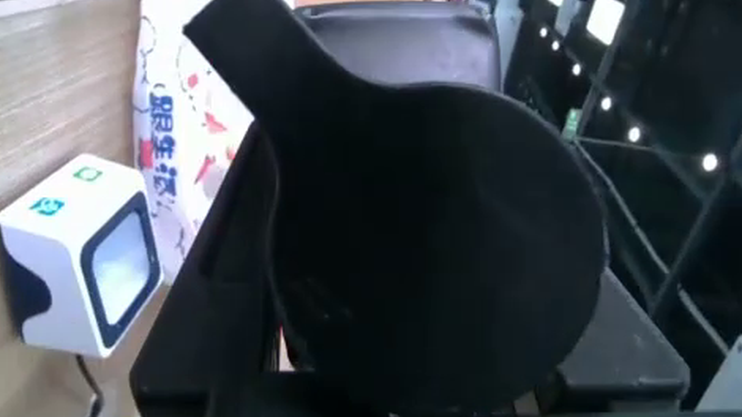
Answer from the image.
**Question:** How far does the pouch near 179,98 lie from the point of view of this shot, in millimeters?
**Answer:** Estimated at 437 millimeters.

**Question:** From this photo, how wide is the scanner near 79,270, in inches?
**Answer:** Looks like 4.1 inches.

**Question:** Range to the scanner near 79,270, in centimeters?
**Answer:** Roughly 32.4 centimeters from the viewpoint.

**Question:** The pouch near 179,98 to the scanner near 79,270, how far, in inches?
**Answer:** They're about 6.6 inches apart.

